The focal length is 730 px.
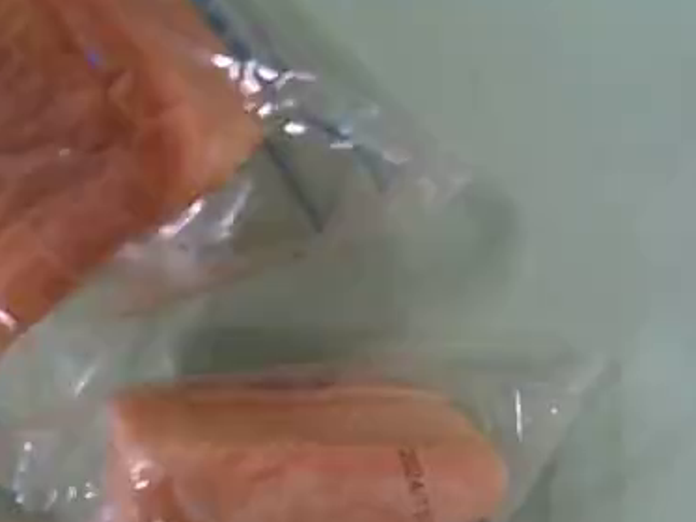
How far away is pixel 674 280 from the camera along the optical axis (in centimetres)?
14.8

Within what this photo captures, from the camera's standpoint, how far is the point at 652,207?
0.144 m

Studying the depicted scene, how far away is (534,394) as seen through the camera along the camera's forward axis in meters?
0.161

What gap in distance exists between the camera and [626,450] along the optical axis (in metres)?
0.164

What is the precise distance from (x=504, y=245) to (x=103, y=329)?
0.294ft

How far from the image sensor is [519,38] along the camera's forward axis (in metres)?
0.136

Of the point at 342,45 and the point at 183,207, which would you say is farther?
the point at 342,45

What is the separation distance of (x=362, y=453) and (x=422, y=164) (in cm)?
5.9

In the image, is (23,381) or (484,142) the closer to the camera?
(484,142)

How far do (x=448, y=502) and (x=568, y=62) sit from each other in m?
0.084

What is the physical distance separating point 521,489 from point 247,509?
8.0 cm

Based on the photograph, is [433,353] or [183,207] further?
[433,353]

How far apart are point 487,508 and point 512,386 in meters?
0.044

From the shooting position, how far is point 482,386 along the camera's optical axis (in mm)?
161

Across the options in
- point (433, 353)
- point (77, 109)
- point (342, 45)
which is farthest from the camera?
point (433, 353)

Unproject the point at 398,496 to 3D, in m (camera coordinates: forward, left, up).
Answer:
(0.118, -0.008, -0.039)

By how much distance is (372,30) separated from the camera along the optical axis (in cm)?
13.8

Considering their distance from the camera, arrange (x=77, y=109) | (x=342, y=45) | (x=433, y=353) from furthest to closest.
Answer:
1. (x=433, y=353)
2. (x=342, y=45)
3. (x=77, y=109)

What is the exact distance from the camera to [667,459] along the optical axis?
6.45 inches

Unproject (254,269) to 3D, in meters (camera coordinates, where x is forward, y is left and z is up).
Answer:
(0.157, 0.019, -0.002)

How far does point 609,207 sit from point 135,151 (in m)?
0.091

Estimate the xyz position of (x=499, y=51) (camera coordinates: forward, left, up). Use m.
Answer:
(0.137, -0.029, 0.040)

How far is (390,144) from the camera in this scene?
145 mm
